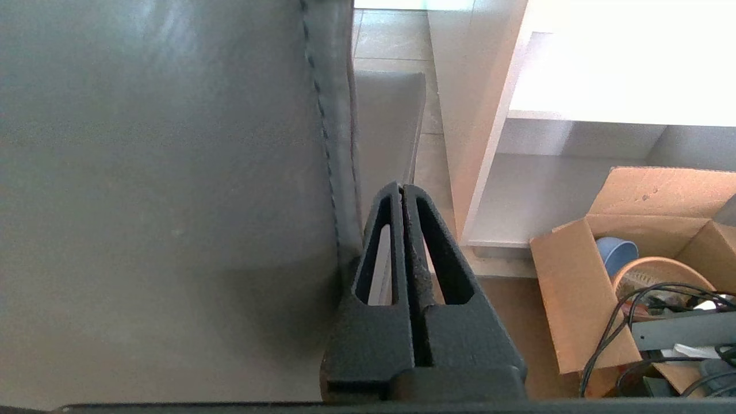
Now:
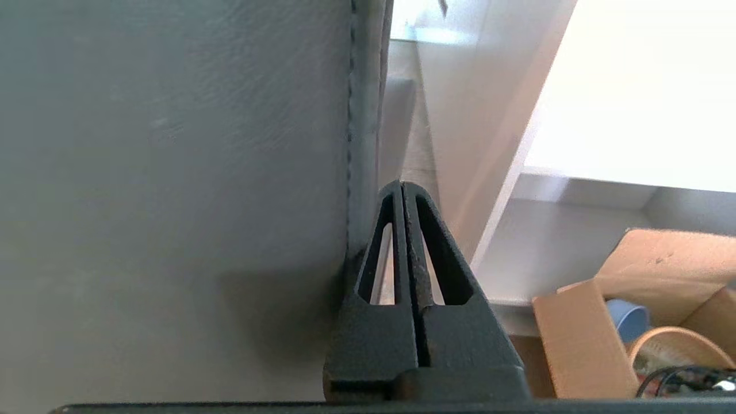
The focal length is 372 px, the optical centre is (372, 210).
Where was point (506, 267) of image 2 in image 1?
[508, 213]
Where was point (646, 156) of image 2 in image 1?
[626, 96]
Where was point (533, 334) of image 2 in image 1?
[531, 275]
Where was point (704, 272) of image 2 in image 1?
[688, 206]
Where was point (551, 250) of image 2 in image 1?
[551, 198]
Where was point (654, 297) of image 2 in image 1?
[643, 233]
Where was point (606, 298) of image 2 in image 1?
[597, 235]
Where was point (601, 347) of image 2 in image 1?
[588, 275]
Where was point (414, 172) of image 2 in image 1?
[426, 135]
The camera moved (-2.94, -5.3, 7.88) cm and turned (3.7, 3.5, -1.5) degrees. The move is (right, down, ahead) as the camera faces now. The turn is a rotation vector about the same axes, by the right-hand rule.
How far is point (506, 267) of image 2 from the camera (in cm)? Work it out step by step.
Same point in image 1: (508, 213)
Lens distortion: small
With the camera's turn undone = (508, 213) rotated by (-3.7, -3.5, 1.5) degrees = (483, 240)
Parallax in y = 240 - 267 = -27 px
Pixels from centre = 240 - 210 = 30 px
Depth = (focal length × move down - pixels from centre × move ahead) / parallax = (372 × (-5.3) - 30 × 7.88) / (-27) = (-1971.6 - 236.4) / (-27) = -2208 / (-27) = 81.8 cm
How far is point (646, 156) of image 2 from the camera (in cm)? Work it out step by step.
Same point in image 1: (626, 96)
Lens distortion: small
With the camera's turn undone = (626, 96) rotated by (-3.7, -3.5, 1.5) degrees = (593, 132)
Parallax in x = 593 - 646 = -53 px
Pixels from centre = 593 - 372 = 221 px
Depth = (focal length × move right - pixels from centre × move ahead) / parallax = (372 × (-2.94) - 221 × 7.88) / (-53) = (-1093.68 - 1741.48) / (-53) = -2835.16 / (-53) = 53.5 cm
